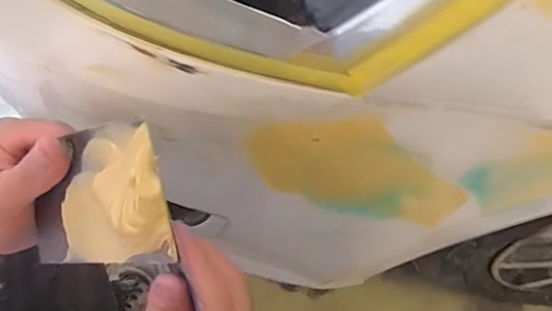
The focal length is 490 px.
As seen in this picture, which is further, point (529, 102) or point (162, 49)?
point (162, 49)

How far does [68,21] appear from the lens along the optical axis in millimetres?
314

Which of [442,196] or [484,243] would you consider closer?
[442,196]

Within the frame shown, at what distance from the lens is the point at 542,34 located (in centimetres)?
23.3

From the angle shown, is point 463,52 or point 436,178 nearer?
point 463,52

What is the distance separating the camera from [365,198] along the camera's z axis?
1.190 feet

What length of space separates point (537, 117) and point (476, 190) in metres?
0.073

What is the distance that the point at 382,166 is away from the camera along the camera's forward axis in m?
0.328

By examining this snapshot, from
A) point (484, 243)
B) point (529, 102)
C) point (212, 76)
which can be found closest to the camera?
point (529, 102)

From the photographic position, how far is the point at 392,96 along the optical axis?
0.908ft

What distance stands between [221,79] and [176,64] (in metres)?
0.029

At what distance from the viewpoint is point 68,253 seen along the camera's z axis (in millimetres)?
288

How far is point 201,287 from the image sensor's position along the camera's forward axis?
0.233 m

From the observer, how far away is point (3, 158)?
27.8 cm

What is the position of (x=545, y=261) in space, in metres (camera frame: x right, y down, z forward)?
(0.344, 0.136, 0.627)

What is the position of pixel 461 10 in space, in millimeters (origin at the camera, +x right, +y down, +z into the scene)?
(87, -68, 230)

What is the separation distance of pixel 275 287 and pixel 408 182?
54.1 centimetres

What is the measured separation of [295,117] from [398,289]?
2.010 feet

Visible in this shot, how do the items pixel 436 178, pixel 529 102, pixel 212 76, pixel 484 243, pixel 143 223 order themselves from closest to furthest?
pixel 143 223, pixel 529 102, pixel 212 76, pixel 436 178, pixel 484 243

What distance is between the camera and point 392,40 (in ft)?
0.818

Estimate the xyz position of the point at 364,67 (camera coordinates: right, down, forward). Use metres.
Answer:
(0.048, -0.047, 0.264)

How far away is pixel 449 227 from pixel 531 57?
0.164 metres

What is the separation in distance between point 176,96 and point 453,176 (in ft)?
0.616
